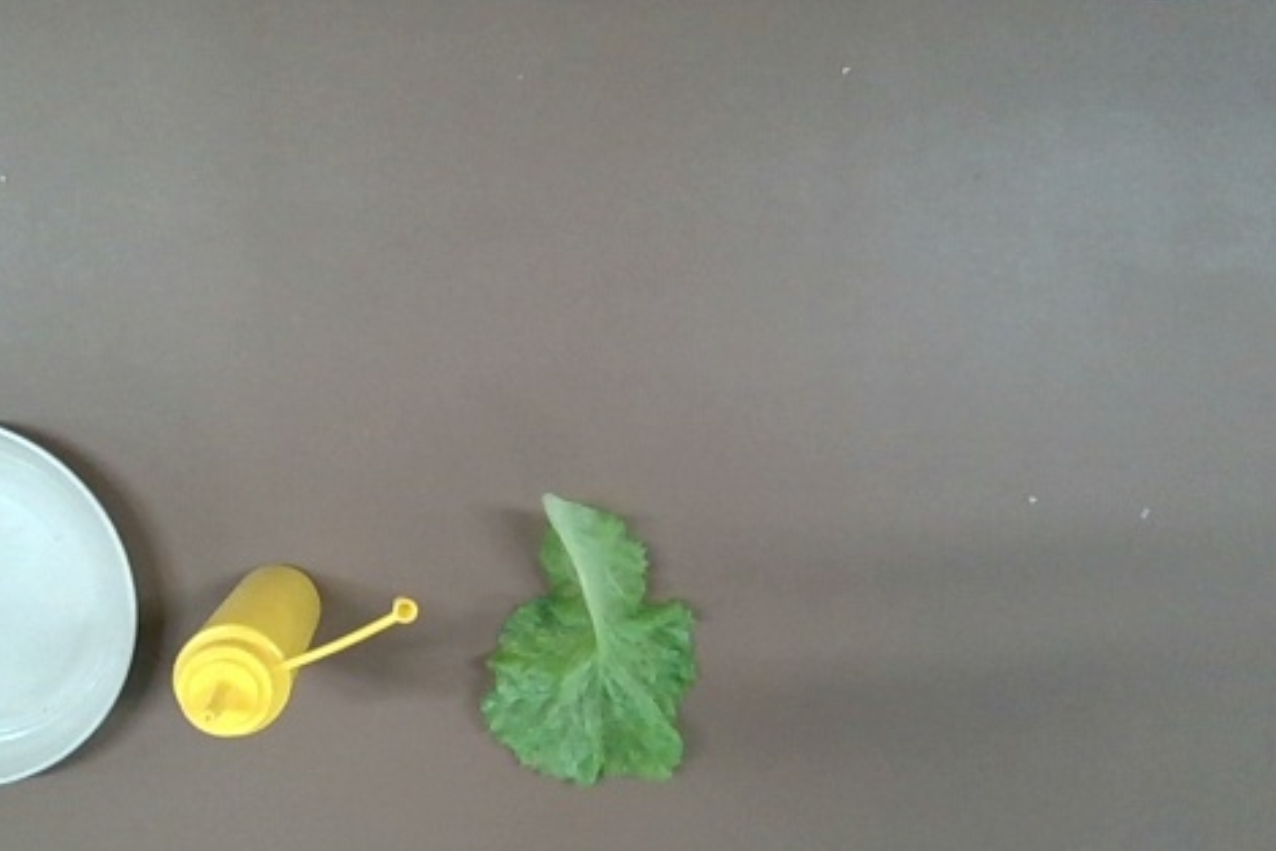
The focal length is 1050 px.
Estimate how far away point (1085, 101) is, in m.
0.537
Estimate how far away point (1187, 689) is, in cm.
58.9
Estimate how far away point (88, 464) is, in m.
0.551
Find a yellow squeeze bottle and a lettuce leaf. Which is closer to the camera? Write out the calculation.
Yellow squeeze bottle: at (234, 668), depth ≈ 41.7 cm
Lettuce leaf: at (589, 662), depth ≈ 55.4 cm
Depths: 41.7 < 55.4
Closer: yellow squeeze bottle
